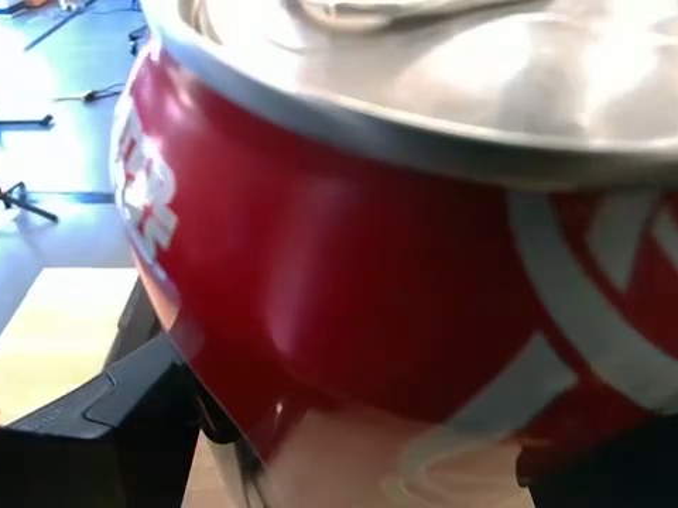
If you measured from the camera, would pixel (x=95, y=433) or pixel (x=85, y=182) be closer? Pixel (x=95, y=433)
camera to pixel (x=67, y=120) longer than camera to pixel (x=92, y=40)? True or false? False
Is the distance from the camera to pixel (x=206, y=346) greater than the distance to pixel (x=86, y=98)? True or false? False
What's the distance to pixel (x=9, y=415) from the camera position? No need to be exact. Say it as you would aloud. Thirty-one centimetres
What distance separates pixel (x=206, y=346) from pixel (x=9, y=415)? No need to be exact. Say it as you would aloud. Thirty-five centimetres
